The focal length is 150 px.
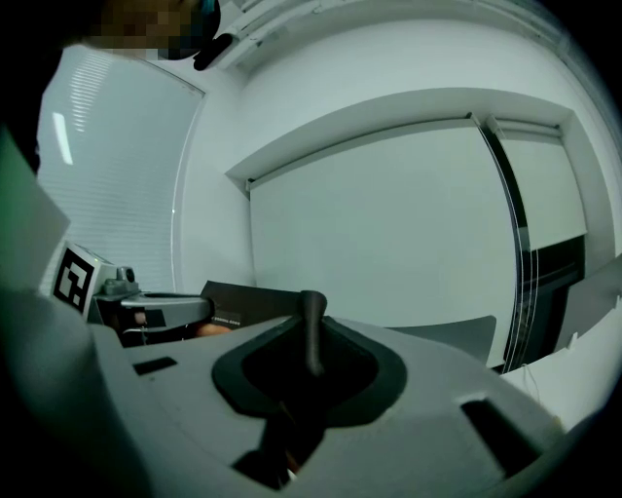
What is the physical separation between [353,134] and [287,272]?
735 millimetres

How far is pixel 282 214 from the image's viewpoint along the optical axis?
0.73 m

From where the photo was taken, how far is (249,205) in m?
0.92

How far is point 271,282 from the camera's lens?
772mm

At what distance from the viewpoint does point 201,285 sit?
592 mm

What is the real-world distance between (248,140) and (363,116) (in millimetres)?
609

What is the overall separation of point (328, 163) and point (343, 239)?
0.36m

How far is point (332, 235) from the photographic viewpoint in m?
0.61

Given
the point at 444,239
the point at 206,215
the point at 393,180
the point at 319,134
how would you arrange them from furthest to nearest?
the point at 206,215 > the point at 319,134 > the point at 393,180 > the point at 444,239

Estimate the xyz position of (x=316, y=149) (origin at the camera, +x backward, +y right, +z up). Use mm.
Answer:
(-653, 29, 503)

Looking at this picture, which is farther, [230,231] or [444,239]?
[230,231]

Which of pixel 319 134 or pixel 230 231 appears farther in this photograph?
pixel 230 231

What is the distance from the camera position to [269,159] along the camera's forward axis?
27.58 inches

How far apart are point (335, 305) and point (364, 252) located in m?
0.26

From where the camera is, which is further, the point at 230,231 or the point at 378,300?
the point at 230,231

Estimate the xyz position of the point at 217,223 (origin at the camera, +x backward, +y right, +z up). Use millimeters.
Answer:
(-704, -503, 135)

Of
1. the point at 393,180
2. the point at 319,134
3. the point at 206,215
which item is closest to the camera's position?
the point at 393,180

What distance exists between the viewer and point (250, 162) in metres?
0.70

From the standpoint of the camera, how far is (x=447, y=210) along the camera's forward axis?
0.41 m

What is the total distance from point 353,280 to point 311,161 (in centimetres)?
59.3

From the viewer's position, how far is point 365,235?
0.55m

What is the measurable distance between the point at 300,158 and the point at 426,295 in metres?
0.84

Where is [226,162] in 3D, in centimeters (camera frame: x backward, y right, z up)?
(-76.0, -53.2, 54.1)
